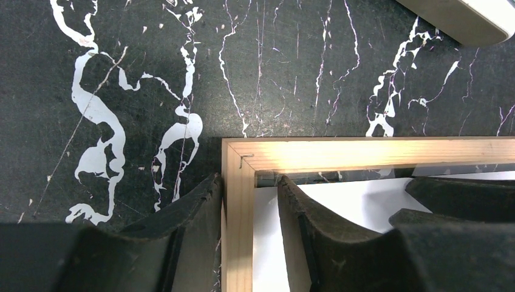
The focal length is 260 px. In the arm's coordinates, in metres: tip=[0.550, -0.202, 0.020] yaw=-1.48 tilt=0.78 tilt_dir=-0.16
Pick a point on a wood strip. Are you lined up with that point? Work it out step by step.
Wood strip: pixel (238, 176)
Where the gripper would land if lowered vertically: (248, 179)
Error right in the image ~ -0.009 m
Error up in the image ~ 0.005 m
Image right, in the arm's axes = (cos(yaw), sin(yaw)) = (cos(-1.48), sin(-1.48)) = (0.091, -0.996)
Image up, in the arm's axes = (-sin(yaw), cos(yaw)) = (0.996, 0.091)
Move = error right * image right + error up * image up = -0.009 * (0.091, -0.996) + 0.005 * (0.996, 0.091) = (0.004, 0.009) m
New position = tip + move = (0.550, -0.202) + (0.004, 0.009) = (0.554, -0.193) m
Length of the move = sqrt(0.004**2 + 0.009**2) = 0.010 m
Lined up (within 0.02 m)? 0.010 < 0.02, so yes
